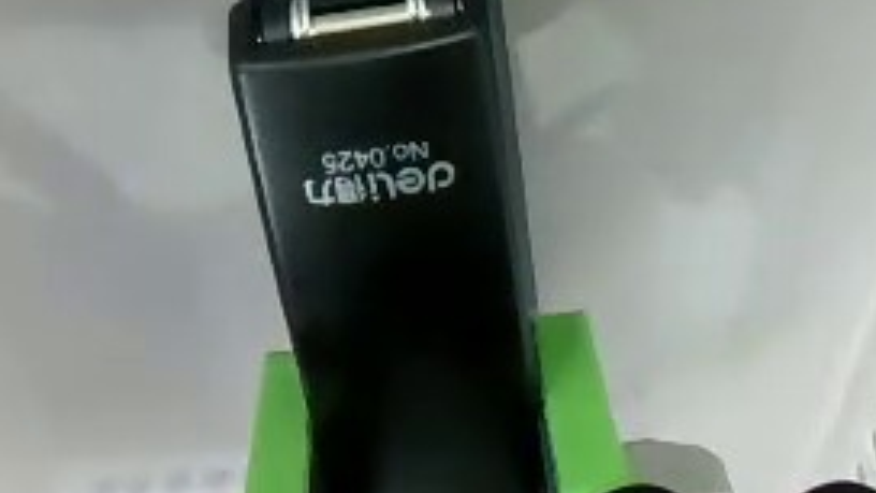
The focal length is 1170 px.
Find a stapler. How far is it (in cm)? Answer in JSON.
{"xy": [397, 317], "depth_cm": 12.7}
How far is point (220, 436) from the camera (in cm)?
21.0
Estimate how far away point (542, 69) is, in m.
0.17
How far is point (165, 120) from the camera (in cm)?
16.4
